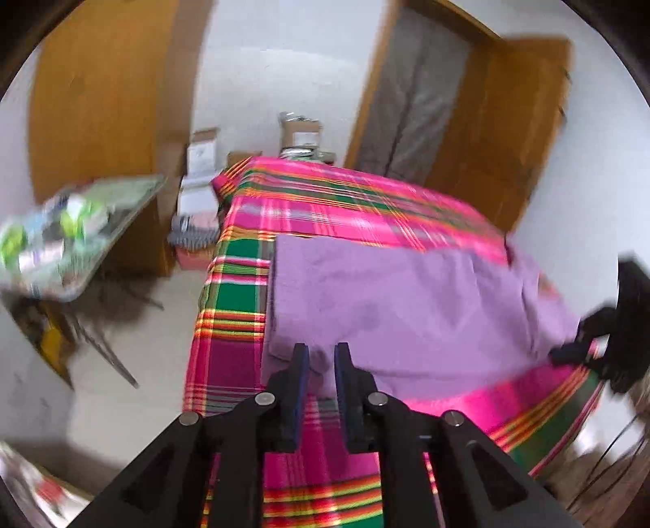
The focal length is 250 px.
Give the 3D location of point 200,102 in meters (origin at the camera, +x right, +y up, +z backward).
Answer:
(-0.680, 1.020, -0.992)

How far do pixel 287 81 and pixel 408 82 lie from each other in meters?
0.941

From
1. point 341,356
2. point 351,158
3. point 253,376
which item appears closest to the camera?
point 341,356

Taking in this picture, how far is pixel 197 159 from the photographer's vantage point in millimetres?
1097

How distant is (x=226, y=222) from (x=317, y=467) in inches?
11.79

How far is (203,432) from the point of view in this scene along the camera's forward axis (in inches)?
2.42

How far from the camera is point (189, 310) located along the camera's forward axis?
101.3 cm

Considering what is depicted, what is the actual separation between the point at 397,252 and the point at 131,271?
1307mm

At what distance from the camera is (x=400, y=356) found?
182mm

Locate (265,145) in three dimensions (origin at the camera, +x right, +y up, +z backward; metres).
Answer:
(-0.334, 0.810, -1.262)

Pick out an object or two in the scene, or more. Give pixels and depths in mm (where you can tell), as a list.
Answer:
- pink plaid cover [358, 203]: 461 mm
- purple garment [406, 301]: 233 mm
- cluttered side table [77, 228]
- wooden wardrobe [102, 106]
- door [504, 134]: 975 mm

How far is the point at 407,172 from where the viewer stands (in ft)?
6.063

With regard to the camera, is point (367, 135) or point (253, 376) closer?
point (253, 376)

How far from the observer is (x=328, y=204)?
16.68 inches

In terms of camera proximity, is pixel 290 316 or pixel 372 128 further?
pixel 372 128

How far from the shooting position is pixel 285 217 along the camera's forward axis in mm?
354

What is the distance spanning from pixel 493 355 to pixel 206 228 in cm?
120.6

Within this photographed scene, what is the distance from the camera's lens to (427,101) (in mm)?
1407
